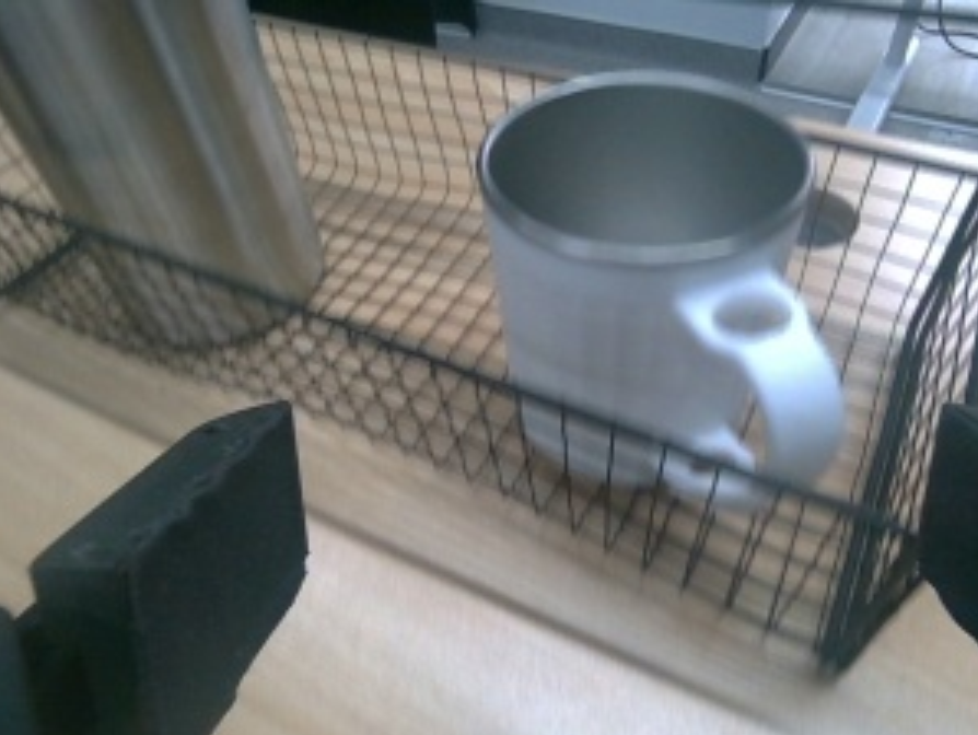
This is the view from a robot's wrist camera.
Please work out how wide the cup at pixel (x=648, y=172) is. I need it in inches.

around 2.9 in

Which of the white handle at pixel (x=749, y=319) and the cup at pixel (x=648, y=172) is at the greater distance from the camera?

the cup

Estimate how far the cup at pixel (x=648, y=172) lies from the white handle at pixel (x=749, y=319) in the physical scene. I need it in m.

around 0.086 m

